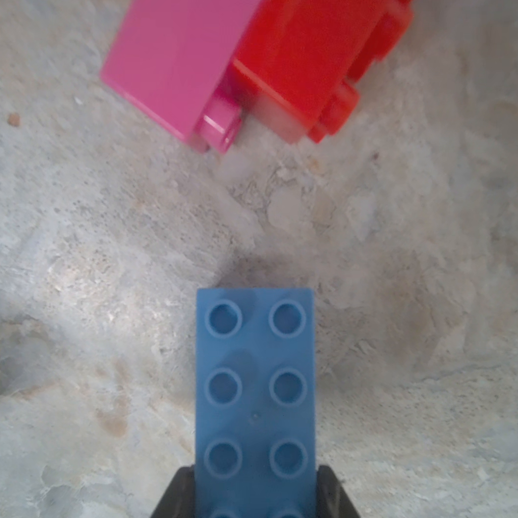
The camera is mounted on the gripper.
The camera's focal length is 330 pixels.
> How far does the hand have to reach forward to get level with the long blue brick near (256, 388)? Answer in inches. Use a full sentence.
In the gripper's forward direction, the gap from the tips to the long blue brick near (256, 388) measures 0.3 inches.
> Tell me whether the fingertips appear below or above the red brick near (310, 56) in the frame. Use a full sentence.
The fingertips appear below the red brick near (310, 56) in the frame.
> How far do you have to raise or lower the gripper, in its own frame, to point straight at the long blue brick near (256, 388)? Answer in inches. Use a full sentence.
The up/down offset of the long blue brick near (256, 388) from the tool axis, in the end effector's frame, is 0.9 inches up.
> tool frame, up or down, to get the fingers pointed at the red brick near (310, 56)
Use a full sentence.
For pointing at the red brick near (310, 56), the required vertical shift in the tool frame is up.
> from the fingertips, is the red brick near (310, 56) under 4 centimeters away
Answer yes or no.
no
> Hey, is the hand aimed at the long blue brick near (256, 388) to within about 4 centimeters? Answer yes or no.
yes
